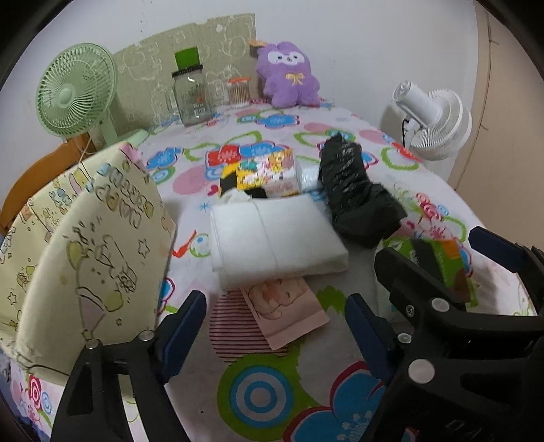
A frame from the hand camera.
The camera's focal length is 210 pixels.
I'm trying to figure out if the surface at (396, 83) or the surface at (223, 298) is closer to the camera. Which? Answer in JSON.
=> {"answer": "surface at (223, 298)"}
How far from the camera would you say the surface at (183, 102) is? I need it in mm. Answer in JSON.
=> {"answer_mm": 348}
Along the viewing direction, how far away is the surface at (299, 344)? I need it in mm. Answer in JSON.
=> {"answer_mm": 113}
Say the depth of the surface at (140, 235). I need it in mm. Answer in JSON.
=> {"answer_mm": 119}
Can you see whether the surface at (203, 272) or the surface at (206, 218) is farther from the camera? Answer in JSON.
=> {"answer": "surface at (206, 218)"}
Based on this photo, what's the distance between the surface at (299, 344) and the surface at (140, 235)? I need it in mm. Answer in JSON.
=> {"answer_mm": 123}
